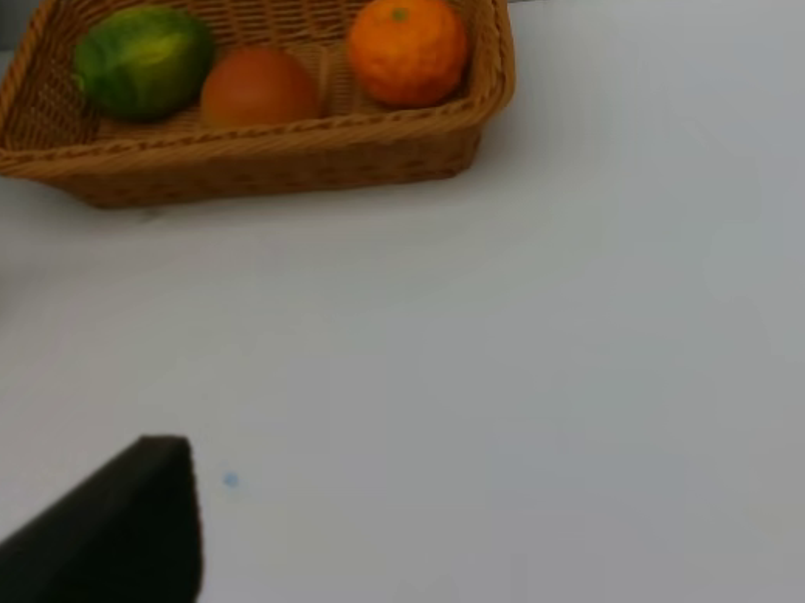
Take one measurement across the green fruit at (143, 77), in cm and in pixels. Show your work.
True size: about 7.1 cm
Edges: (143, 6), (143, 121)
Apparent size = 121 - 6 = 115 px
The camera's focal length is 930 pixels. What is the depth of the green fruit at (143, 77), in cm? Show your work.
Distance from the camera = focal length * true size / apparent size = 930 * 7.1 / 115 = 57.4 cm
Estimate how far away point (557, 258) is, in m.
0.520
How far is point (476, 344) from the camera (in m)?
0.482
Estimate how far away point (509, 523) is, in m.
0.410
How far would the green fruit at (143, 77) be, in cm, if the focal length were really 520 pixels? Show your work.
Distance from the camera = focal length * true size / apparent size = 520 * 7.1 / 115 = 32.1 cm
